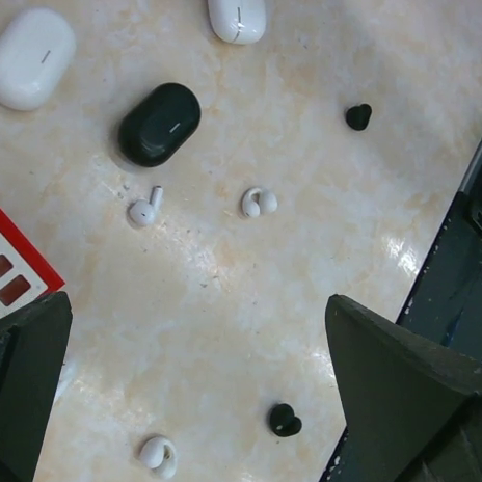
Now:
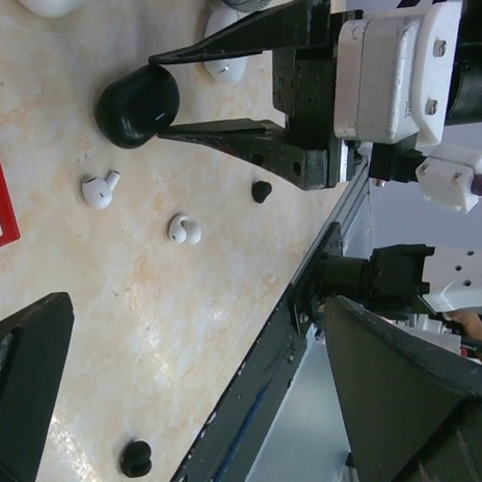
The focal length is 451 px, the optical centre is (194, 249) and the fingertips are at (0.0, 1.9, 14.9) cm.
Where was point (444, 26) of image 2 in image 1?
out of view
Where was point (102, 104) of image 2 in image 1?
[121, 139]
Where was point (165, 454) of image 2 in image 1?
[326, 409]
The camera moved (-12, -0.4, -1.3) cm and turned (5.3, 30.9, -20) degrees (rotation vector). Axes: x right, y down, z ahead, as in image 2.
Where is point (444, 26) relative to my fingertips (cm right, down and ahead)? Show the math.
Match in image 1: out of view, so can't triangulate
Depth by eye ≈ 15.3 cm
Right of the camera ≈ 8.6 cm
Down from the camera ≈ -7.7 cm
Offset = (right, down, depth) - fingertips = (8.6, -7.7, 15.3) - (0.0, 1.9, 14.9) = (8.6, -9.6, 0.4) cm
Would the fingertips close on that exact spot? no
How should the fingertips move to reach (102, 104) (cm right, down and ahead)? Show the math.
Match in image 1: (121, 139)
Lens distortion: small
Without the rotation = (121, 139) rotated by (-5.3, -30.9, 20) degrees = (-122, 90)
Parallax in x = -122 - 102 = -224 px
Pixels from centre = -122 - 194 = -316 px
Depth = (focal length · move right - pixels from centre · move ahead) / parallax = (451 · (-12) - (-316) · (-1.3)) / (-224) = (-5412 - 410.8) / (-224) = -5822.8 / (-224) = 26.0 cm
Right of the camera = (x - centre x) · depth / focal length = (102 - 194) · 26.0 / 451 = -5.3 cm
Down from the camera = (y - centre y) · depth / focal length = (104 - 249) · 26.0 / 451 = -8.4 cm
Offset = (right, down, depth) - fingertips = (-5.3, -8.4, 26.0) - (0.0, 1.9, 14.9) = (-5.3, -10.3, 11.1) cm
Would the fingertips close on that exact spot? no
